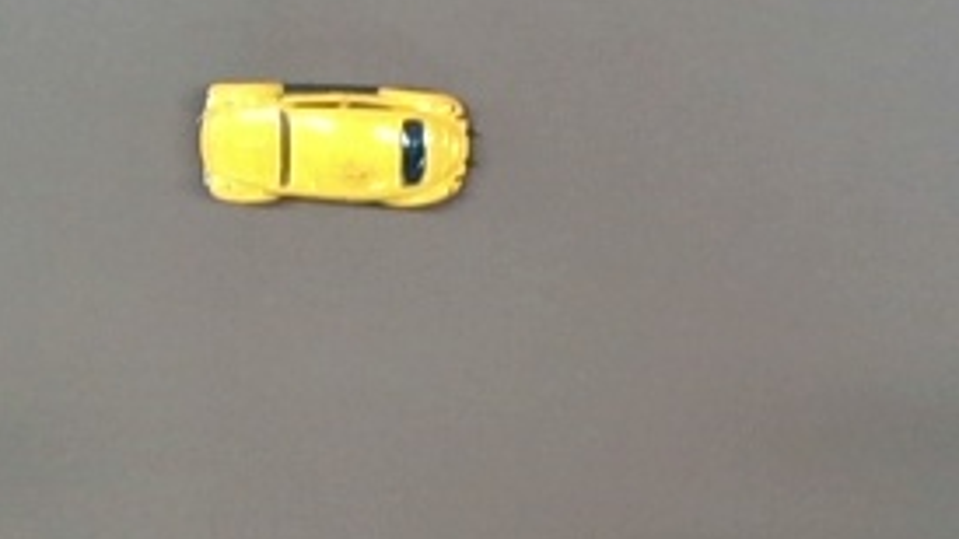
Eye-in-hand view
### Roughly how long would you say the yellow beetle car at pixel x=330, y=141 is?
0.105 m

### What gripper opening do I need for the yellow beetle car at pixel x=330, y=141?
0.046 m

